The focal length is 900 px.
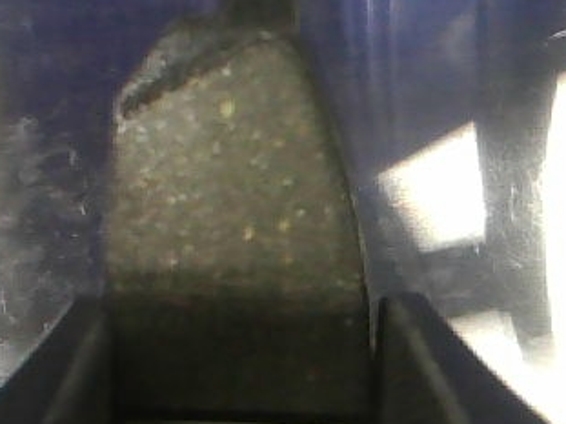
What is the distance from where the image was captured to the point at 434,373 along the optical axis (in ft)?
0.313

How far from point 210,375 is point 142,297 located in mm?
13

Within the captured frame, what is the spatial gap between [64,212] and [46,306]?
0.134 ft

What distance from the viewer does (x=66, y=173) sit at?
362 mm

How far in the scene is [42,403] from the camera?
0.292ft

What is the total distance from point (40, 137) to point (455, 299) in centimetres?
17.9

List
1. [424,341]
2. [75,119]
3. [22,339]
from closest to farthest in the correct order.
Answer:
[424,341]
[22,339]
[75,119]

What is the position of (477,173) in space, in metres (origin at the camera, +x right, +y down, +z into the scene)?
(0.081, -0.016, 0.380)

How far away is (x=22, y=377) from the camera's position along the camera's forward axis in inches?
3.79

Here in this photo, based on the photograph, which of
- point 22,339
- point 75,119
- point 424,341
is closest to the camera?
point 424,341

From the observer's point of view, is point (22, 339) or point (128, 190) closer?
point (128, 190)

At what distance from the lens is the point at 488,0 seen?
437mm

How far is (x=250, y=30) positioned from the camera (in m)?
0.119

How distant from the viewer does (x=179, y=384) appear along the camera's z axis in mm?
112

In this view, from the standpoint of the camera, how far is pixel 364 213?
0.364 metres

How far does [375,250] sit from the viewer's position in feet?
1.156

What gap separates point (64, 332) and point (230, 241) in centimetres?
2.2

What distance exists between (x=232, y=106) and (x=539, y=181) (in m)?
0.291

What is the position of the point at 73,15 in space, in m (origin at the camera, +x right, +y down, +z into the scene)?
(-0.097, -0.091, 0.407)

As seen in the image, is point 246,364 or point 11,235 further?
point 11,235

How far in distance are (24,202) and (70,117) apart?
45 millimetres

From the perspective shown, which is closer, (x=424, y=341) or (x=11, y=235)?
(x=424, y=341)

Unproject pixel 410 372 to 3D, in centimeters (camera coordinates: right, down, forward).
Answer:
(1.4, 1.7, 10.0)
